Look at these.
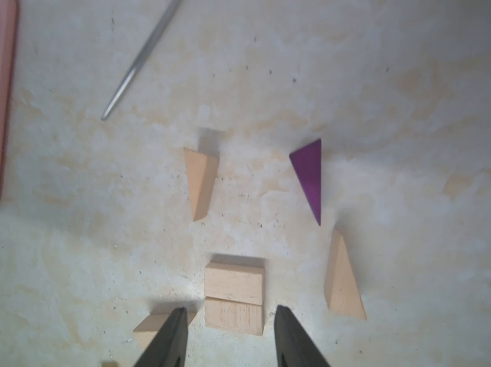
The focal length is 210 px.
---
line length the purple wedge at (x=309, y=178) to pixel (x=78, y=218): 29 cm
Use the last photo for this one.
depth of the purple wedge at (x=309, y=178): 16 cm
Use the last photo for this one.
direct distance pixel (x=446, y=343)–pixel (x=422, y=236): 8 cm
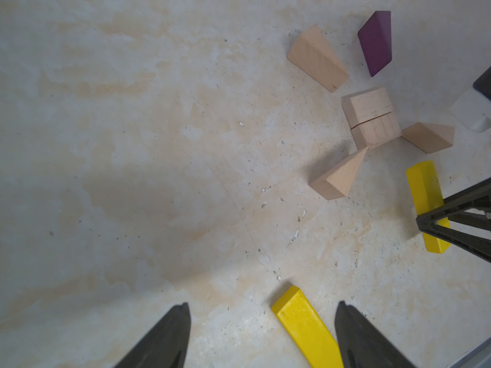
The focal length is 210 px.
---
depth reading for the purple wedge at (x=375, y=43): 24 cm
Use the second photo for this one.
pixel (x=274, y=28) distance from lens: 22 cm
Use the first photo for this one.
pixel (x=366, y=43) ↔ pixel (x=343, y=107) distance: 5 cm
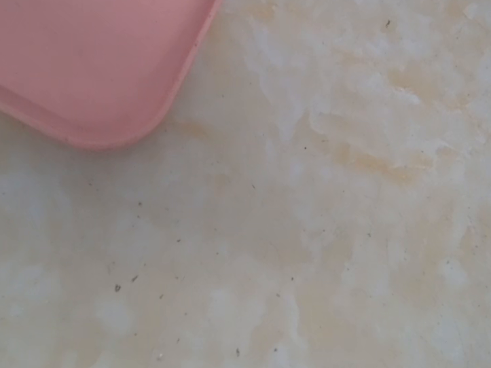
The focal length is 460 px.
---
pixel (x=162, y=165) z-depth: 20 cm
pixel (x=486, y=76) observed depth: 27 cm
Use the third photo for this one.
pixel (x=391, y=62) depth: 25 cm
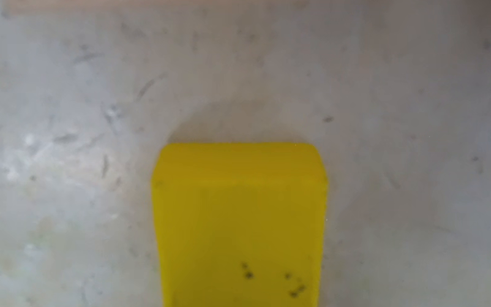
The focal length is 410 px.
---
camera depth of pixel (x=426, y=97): 7 cm
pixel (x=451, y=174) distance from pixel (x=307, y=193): 3 cm
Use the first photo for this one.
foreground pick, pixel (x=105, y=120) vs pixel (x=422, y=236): pixel (x=422, y=236)
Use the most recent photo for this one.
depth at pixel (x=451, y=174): 8 cm
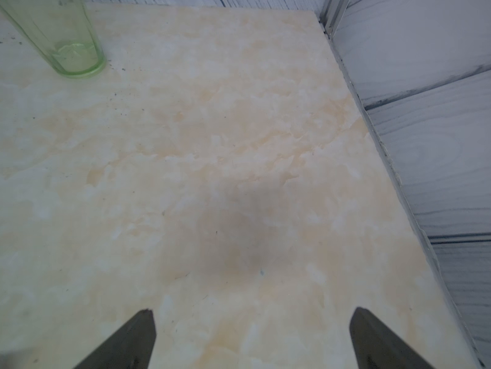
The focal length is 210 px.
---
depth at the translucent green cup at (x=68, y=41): 23 cm
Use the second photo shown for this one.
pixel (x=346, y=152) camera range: 22 cm
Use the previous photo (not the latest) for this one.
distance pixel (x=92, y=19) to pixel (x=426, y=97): 6 cm
